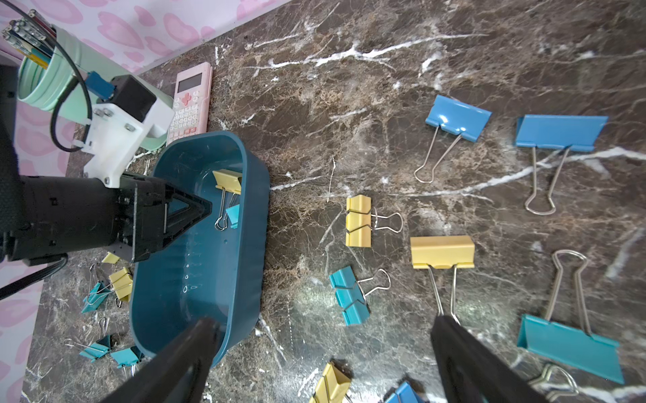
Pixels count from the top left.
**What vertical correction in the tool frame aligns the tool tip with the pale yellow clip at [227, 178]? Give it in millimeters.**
down: 27

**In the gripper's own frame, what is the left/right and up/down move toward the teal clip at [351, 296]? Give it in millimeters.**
right: 29, down: 91

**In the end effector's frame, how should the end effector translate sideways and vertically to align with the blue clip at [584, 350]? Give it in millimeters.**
right: 191, down: 75

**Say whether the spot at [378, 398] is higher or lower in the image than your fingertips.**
lower

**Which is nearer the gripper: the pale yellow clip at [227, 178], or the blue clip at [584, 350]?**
blue clip

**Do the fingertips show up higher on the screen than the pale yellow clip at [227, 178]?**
no

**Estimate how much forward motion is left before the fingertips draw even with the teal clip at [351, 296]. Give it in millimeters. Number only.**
100

